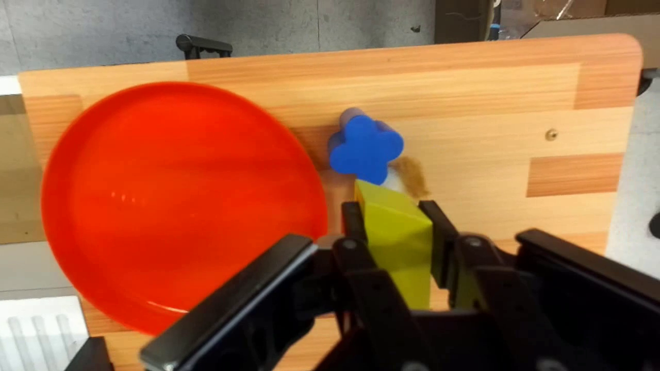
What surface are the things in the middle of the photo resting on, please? They are resting on a light wooden board or tabletop.
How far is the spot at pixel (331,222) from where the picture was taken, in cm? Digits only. 27.5
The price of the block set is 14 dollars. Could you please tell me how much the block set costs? The block set costs 14 dollars.
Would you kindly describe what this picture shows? A black gripper holds a yellow-green block over a wooden surface, near a blue flower-shaped block and a large red-orange plate.
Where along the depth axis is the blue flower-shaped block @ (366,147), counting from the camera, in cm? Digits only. 21.7
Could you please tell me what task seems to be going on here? Gripping or moving a block
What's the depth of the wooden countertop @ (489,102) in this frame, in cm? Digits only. 25.6
